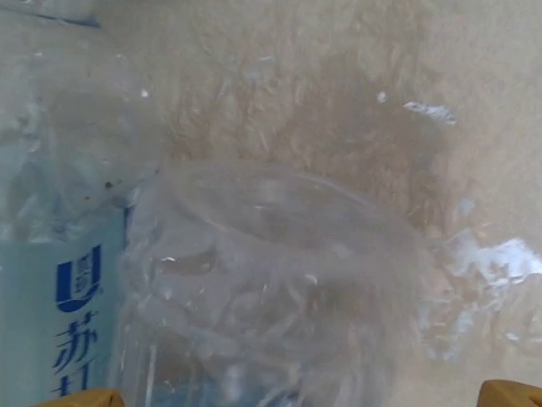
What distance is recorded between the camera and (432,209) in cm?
12.0

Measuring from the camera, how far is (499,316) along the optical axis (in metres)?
0.12

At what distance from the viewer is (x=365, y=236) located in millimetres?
125

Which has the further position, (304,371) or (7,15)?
(304,371)

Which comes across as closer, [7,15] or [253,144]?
[7,15]

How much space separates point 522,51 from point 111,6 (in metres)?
0.10

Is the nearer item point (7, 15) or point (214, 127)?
point (7, 15)

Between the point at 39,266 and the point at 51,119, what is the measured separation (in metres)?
0.03

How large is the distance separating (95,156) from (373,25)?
0.07m

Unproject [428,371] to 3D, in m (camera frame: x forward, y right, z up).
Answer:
(0.135, 0.046, -0.049)

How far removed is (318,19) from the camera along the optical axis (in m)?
0.11

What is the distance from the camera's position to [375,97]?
11.6 centimetres

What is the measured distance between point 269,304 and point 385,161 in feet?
0.15

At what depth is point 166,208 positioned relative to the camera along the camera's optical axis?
0.12 m

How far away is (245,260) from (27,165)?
0.175ft

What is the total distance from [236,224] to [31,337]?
5.3 cm

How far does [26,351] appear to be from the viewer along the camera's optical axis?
101 millimetres

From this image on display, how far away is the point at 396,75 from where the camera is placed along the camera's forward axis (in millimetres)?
113

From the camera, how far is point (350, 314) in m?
0.13

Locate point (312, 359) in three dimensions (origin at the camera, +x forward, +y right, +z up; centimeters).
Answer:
(12.6, 1.1, -4.2)

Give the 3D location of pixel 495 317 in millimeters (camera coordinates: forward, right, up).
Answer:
(125, 61, -31)
